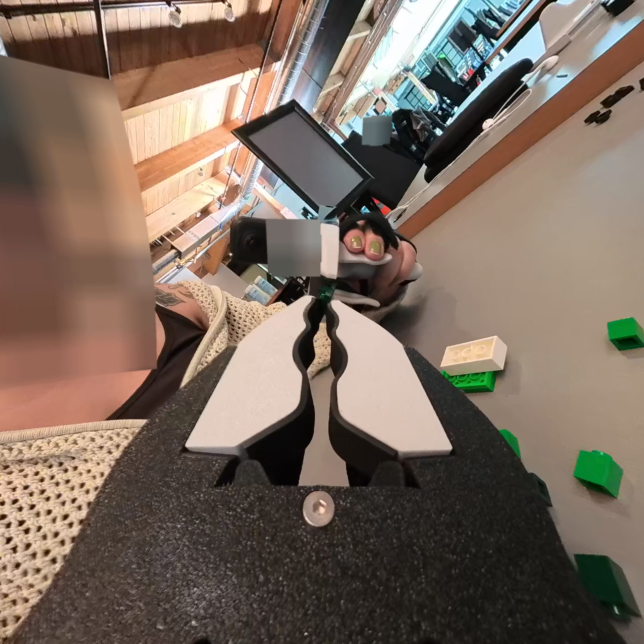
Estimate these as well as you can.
Need the farther of the white brick located at 474,355 and the dark screen located at 303,157 from the camera.
Answer:
The dark screen
Tell me if the point at 330,179 is nearer to the camera than 40 centimeters. (yes/no)
Answer:
No
How far is the white brick located at 474,355 from the dark screen located at 303,157?
Answer:
71 centimeters
Which object lies further away from the lens, the point at 519,24 or the point at 273,10?
Answer:
The point at 273,10
